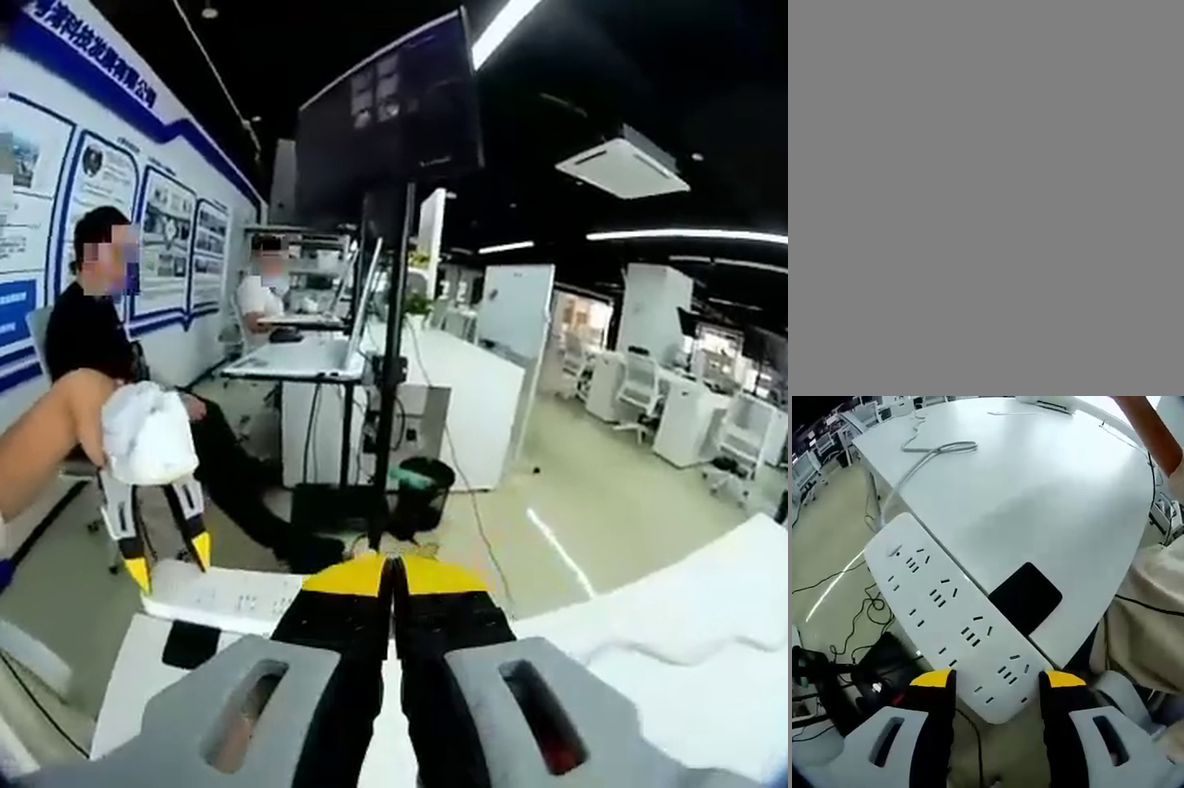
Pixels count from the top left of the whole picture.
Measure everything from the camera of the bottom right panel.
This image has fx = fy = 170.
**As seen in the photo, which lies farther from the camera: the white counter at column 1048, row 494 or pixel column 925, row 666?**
Pixel column 925, row 666, by depth.

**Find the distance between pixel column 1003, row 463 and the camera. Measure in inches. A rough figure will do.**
Estimated at 9 in.

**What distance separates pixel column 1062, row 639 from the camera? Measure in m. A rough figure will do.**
It's roughly 0.14 m from the lens.

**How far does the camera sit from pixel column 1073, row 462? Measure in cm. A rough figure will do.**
About 25 cm.

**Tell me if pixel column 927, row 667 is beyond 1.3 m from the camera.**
No

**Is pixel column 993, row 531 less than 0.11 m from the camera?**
No

